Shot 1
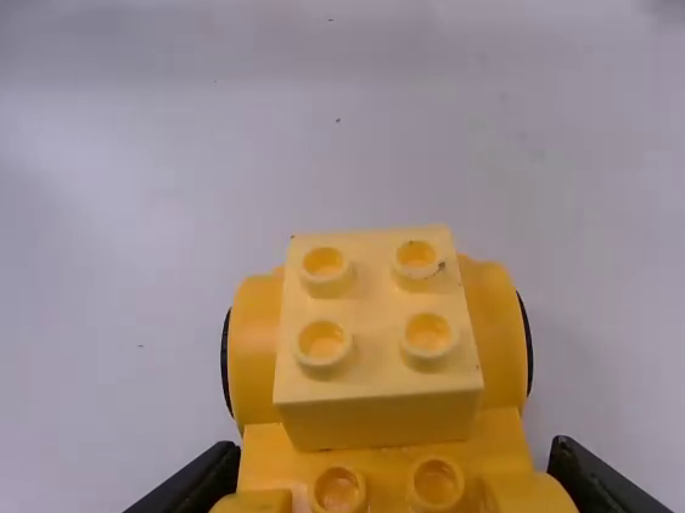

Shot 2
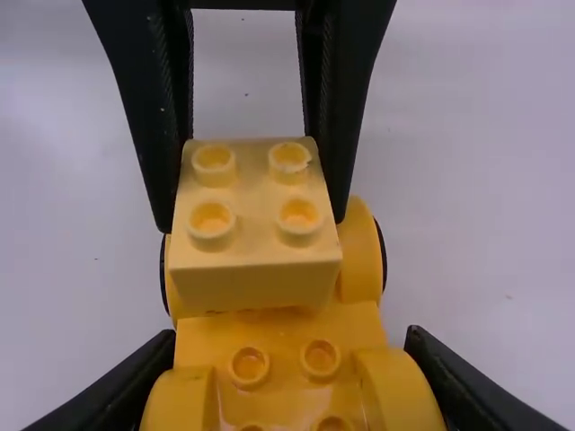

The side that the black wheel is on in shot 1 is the left.
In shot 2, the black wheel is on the right.
